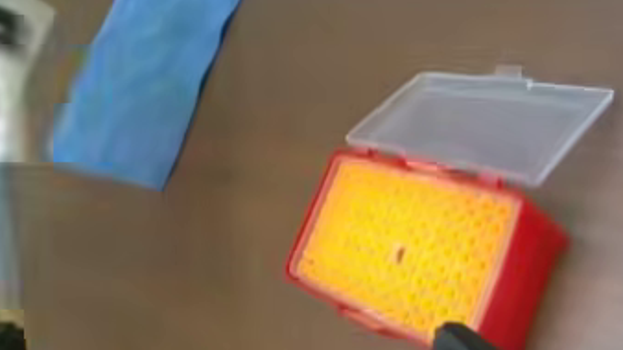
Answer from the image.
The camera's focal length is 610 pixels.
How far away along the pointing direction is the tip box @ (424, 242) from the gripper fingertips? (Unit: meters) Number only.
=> 0.172
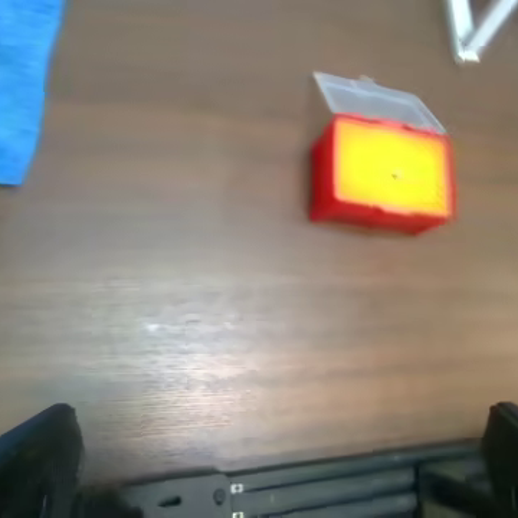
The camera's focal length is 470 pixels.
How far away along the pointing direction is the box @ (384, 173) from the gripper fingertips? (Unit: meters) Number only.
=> 0.348
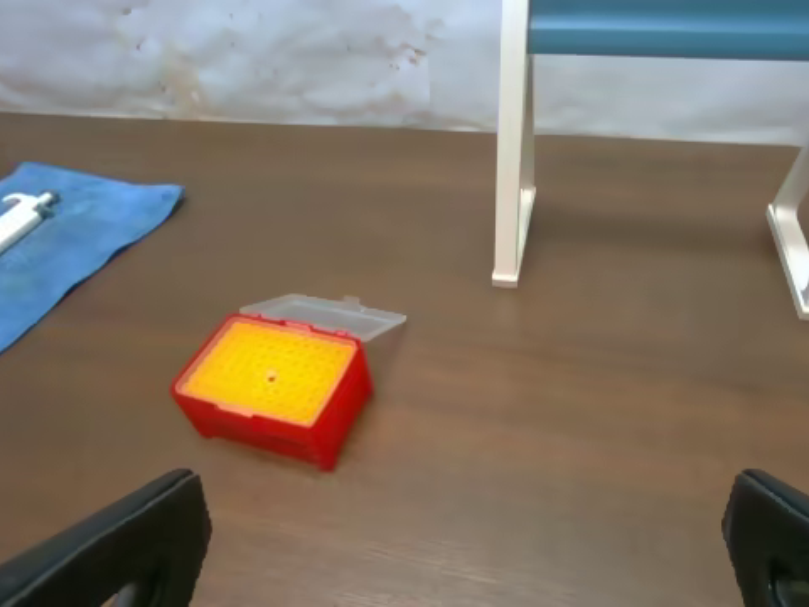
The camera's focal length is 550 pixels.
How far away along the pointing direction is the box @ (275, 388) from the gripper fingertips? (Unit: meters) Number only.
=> 0.247
